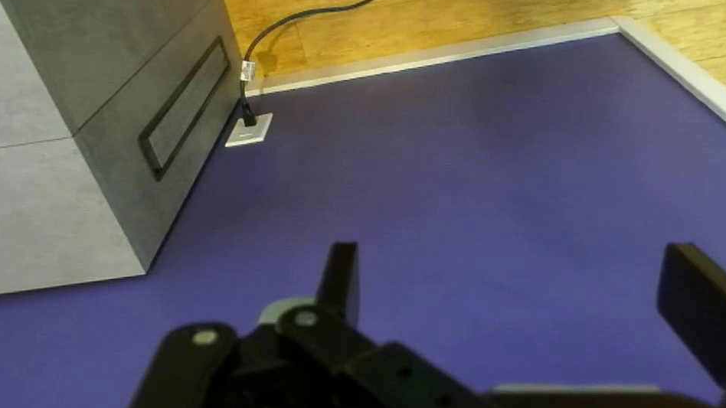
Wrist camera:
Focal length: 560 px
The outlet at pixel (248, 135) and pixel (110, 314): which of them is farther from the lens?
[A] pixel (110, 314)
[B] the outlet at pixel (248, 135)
B
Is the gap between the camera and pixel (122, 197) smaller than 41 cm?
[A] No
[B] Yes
A
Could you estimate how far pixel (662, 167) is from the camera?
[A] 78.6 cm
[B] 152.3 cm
A
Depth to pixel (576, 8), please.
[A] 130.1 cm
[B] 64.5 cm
A
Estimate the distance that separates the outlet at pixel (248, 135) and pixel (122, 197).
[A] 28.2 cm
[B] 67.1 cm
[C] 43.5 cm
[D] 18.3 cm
C
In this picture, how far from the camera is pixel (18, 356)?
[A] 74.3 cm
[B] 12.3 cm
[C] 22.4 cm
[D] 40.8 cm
A
